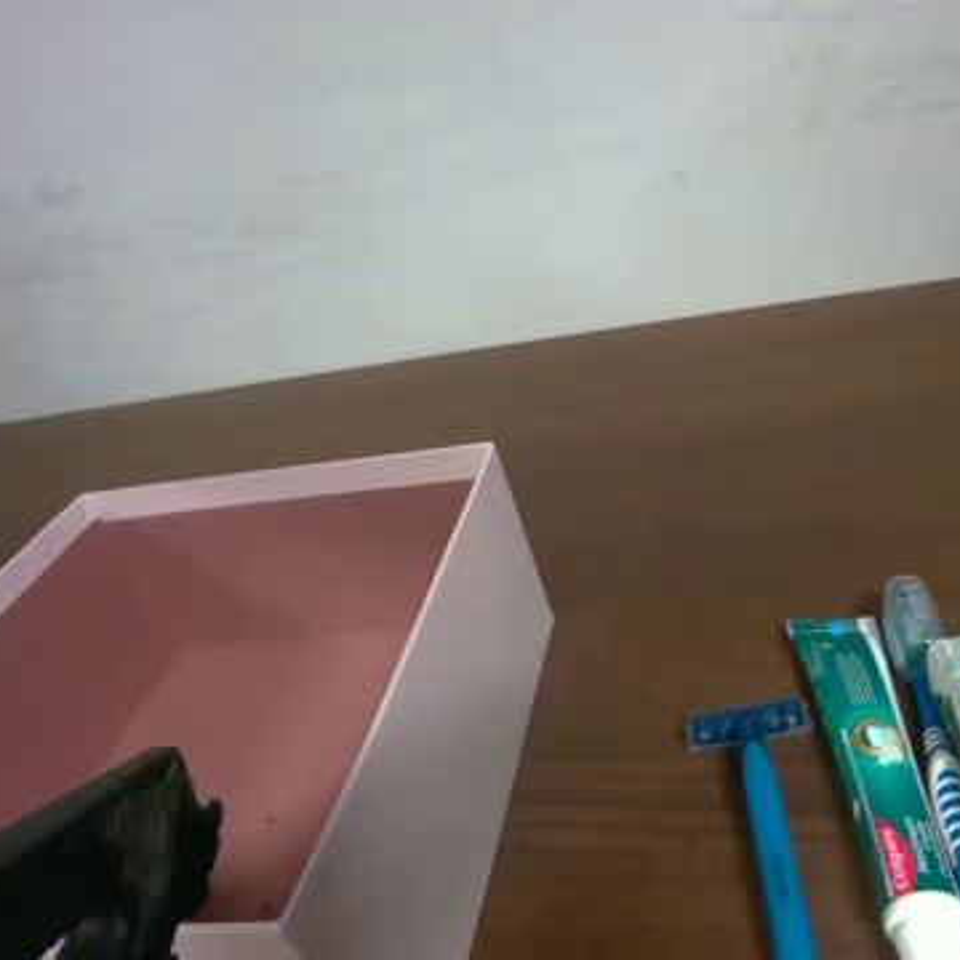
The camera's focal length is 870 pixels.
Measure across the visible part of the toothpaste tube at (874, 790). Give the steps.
Actual size ≈ 2.2 cm
Edges: (848, 799), (919, 776)
Size in the image = √((919 − 848)² + (799 − 776)²) = 75 px
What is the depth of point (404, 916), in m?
0.222
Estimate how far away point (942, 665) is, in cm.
27.8
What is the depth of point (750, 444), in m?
0.468
